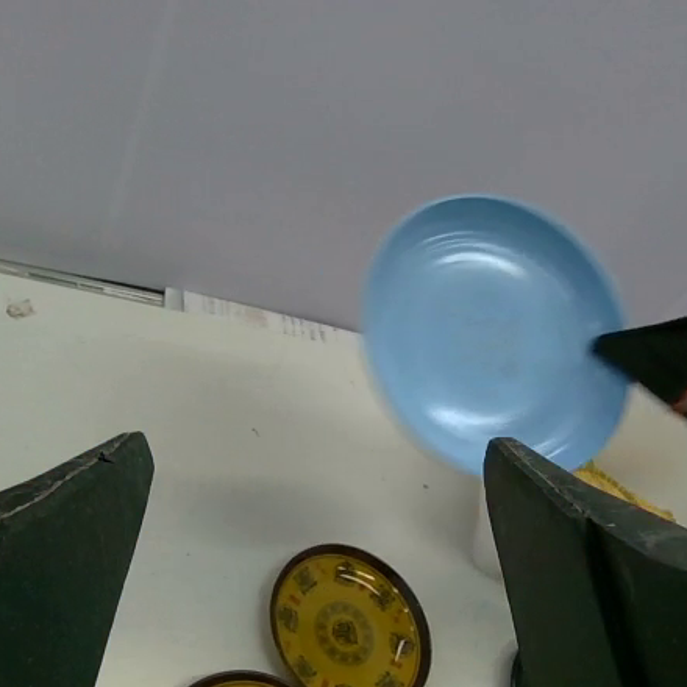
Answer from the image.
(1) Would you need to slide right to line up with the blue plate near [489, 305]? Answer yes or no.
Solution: yes
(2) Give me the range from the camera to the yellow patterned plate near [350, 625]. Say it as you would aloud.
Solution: fifty-three centimetres
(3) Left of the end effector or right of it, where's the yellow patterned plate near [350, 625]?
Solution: right
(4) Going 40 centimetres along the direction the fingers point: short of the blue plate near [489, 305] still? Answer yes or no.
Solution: no
